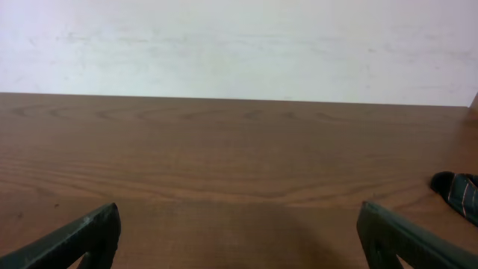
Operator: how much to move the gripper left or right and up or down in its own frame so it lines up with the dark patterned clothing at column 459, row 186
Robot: 28.9 centimeters to the right; 12.1 centimeters down
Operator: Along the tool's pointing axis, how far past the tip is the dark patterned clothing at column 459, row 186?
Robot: 18.6 centimeters
